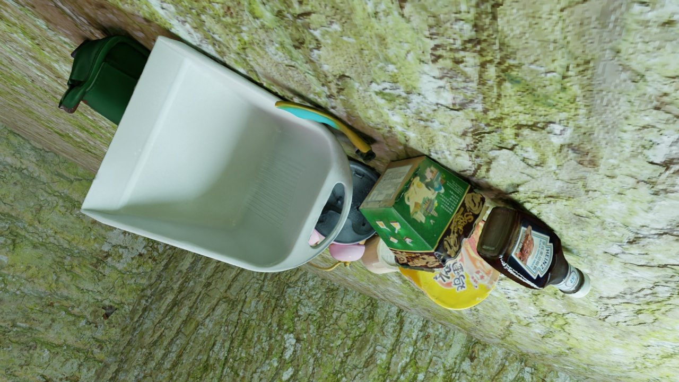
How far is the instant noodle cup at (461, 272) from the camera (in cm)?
73.5
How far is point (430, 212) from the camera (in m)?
0.550
